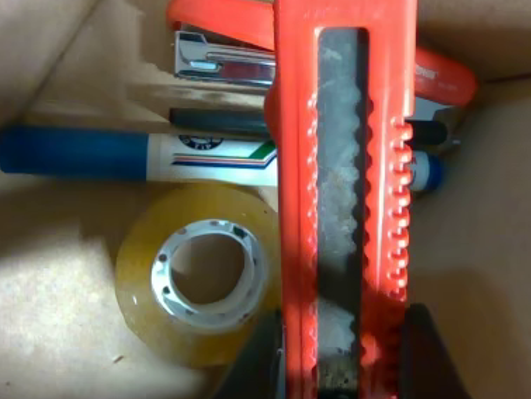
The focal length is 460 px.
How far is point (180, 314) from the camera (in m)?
0.142
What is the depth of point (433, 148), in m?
0.167
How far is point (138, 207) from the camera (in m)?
0.148
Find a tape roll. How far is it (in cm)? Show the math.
Position in the image: (211, 221)
Endpoints: (197, 184), (197, 365)
Span in the image = 365 − 184 = 181 px
Physical span ≈ 5.7 cm
Distance from the camera = focal length × physical span ÷ span in the image = 460 × 5.7 ÷ 181 = 14.5 cm
